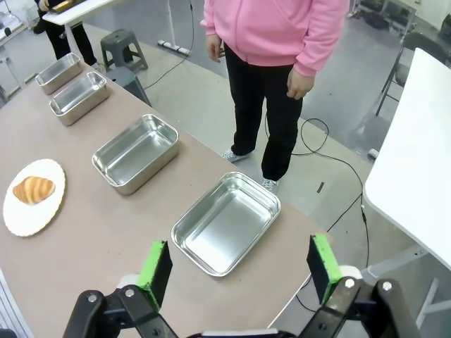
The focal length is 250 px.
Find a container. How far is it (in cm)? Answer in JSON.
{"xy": [227, 221], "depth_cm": 49.0}
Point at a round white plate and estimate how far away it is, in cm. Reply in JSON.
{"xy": [25, 220], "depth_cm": 47.8}
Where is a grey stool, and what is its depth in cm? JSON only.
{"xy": [116, 42], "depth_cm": 187.3}
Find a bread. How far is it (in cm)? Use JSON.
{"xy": [33, 189], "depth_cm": 48.9}
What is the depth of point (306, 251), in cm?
45.1
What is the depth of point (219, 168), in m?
0.555
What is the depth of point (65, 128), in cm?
64.3
